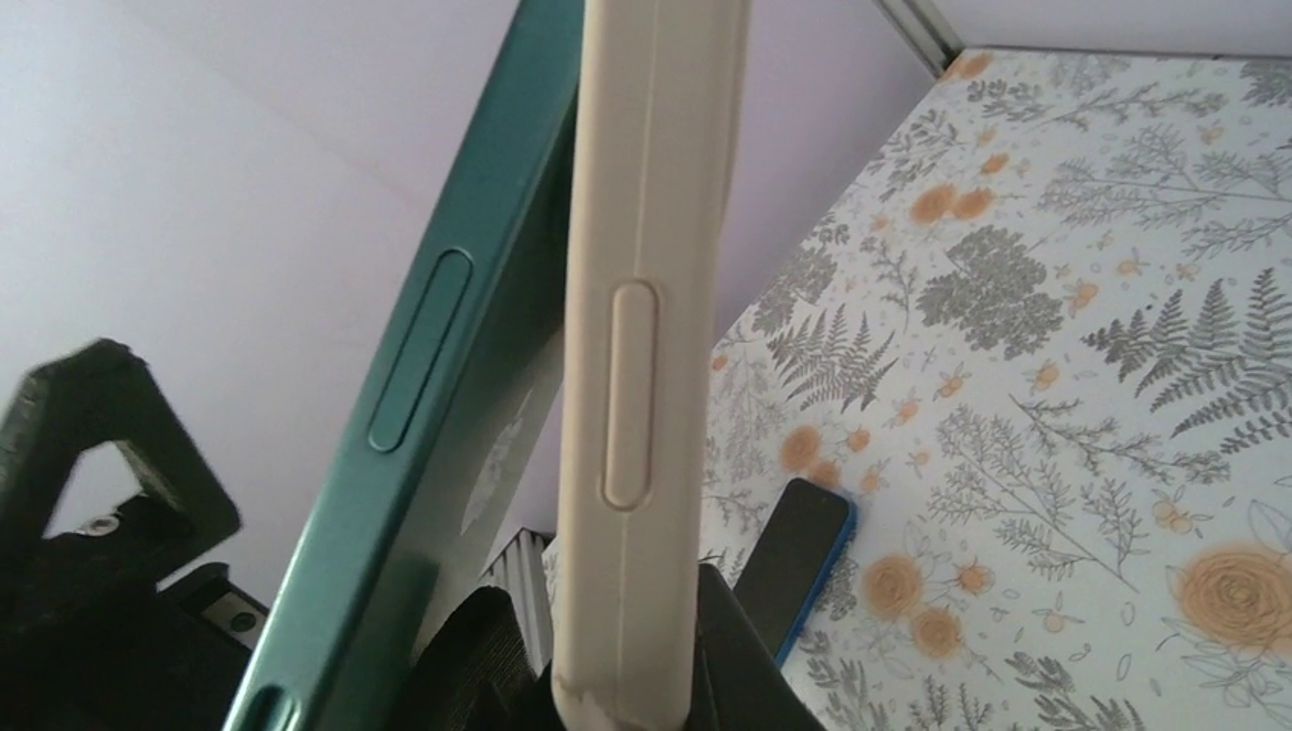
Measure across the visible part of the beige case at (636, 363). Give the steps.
Physical size ≈ 1.1 cm
Edges: (566, 358), (707, 369)
Size in pixels = sqrt((707 - 566)^2 + (369 - 358)^2) = 141 px
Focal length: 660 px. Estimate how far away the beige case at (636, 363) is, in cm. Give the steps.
Depth = focal length * physical size / size in pixels = 660 * 1.1 / 141 = 5.1 cm
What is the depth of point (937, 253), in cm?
52.2
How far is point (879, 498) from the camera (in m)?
0.452
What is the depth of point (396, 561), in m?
0.073
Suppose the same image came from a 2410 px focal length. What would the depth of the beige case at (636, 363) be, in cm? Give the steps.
Depth = focal length * physical size / size in pixels = 2410 * 1.1 / 141 = 18.8 cm
